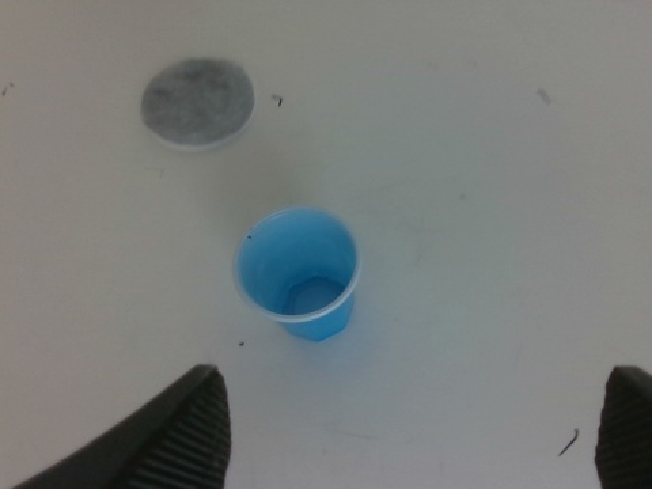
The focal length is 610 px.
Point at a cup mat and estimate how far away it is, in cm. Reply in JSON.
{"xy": [196, 101], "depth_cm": 46.4}
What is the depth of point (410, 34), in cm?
49.9
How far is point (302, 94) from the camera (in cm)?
47.3
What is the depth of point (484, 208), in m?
0.43
